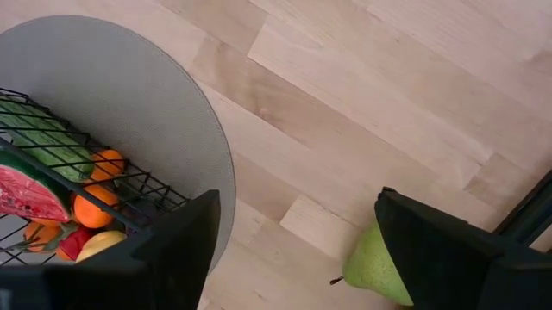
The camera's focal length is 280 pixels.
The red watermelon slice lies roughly 293 mm from the fingertips.
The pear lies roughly 184 mm from the fingertips.
